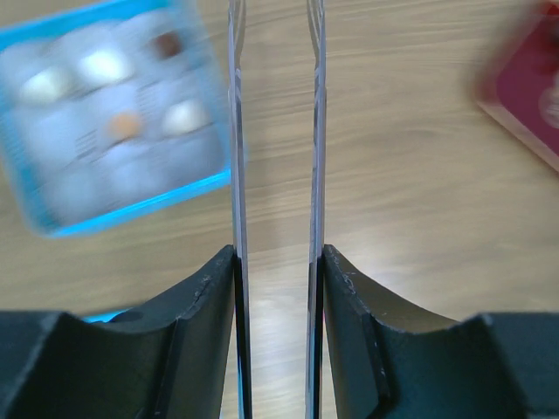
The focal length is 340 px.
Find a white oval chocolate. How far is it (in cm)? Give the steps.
Position in the image: (187, 117)
Edge pixels: (163, 125), (205, 110)
Size in pixels = √((205 - 163)² + (125 - 110)²) = 45 px
Actual size ≈ 4.4 cm
Distance from the camera = focal length × actual size / size in pixels = 340 × 4.4 / 45 = 33.2 cm
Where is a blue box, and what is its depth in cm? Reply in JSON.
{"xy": [24, 181], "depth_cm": 31.8}
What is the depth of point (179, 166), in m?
0.352
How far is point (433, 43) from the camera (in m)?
0.401
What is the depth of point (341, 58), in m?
0.387
